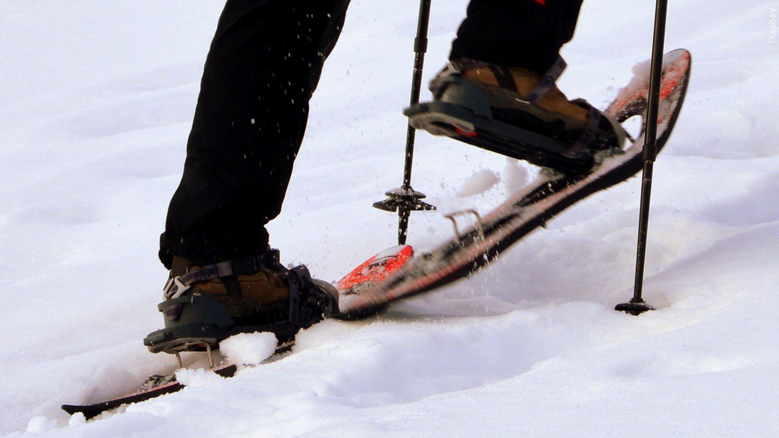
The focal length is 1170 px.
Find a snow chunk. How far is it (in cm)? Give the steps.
Location: (248, 348)
Edges: (220, 351), (277, 343)
Size in the image = √((277 − 220)² + (351 − 343)²) = 58 px
Real size ≈ 8.1 cm
Distance from the camera = focal length × real size / size in the image = 1170 × 8.1 / 58 = 163.4 cm
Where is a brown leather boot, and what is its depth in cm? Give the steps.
Location: (238, 302)
Edges: (160, 311), (335, 289)
Size in the image = √((335 − 160)² + (311 − 289)²) = 176 px
Real size ≈ 25.5 cm
Distance from the camera = focal length × real size / size in the image = 1170 × 25.5 / 176 = 169.5 cm
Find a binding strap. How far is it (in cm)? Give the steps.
Location: (221, 271)
Edges: (164, 288), (277, 255)
Size in the image = √((277 − 164)² + (288 − 255)²) = 118 px
Real size ≈ 17.0 cm
Distance from the camera = focal length × real size / size in the image = 1170 × 17.0 / 118 = 168.6 cm
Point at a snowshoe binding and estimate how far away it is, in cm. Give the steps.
Location: (517, 116)
Edges: (414, 105), (622, 143)
Size in the image = √((622 − 414)² + (143 − 105)²) = 211 px
Real size ≈ 31.5 cm
Distance from the camera = focal length × real size / size in the image = 1170 × 31.5 / 211 = 174.7 cm
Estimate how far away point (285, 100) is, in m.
1.69
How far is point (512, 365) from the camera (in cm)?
152.0
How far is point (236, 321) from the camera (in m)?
1.71
